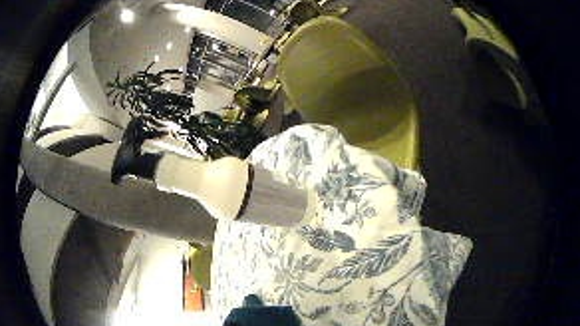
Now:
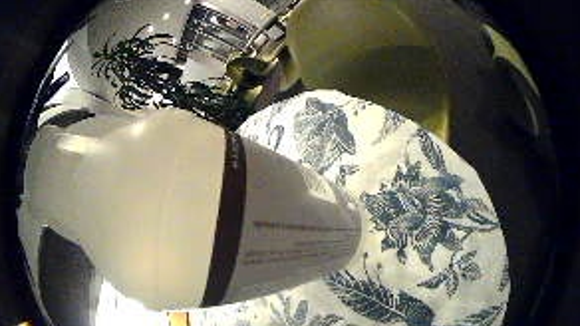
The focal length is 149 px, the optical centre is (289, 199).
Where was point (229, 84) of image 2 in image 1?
[237, 112]
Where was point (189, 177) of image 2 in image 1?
[241, 173]
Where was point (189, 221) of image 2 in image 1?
[241, 181]
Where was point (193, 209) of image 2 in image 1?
[242, 179]
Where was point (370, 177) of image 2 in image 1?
[317, 175]
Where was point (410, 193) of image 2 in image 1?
[333, 179]
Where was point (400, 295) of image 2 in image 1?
[334, 232]
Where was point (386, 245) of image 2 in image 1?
[324, 207]
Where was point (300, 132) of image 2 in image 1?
[287, 155]
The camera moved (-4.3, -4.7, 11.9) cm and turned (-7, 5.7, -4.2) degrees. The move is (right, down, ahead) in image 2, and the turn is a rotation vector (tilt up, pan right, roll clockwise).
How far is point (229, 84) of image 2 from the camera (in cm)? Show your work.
In image 1: (237, 112)
Lens distortion: too large to triangulate
Depth ≈ 222.0 cm
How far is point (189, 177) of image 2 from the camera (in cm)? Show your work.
In image 1: (241, 173)
Lens distortion: too large to triangulate
Depth ≈ 2.9 cm
